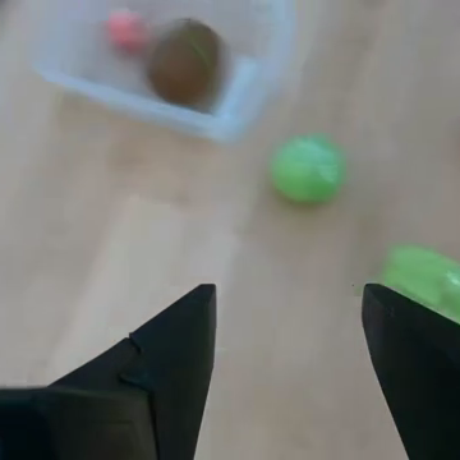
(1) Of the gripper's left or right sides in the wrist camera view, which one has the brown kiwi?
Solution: Left.
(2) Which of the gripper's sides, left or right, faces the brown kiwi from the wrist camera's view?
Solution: Left.
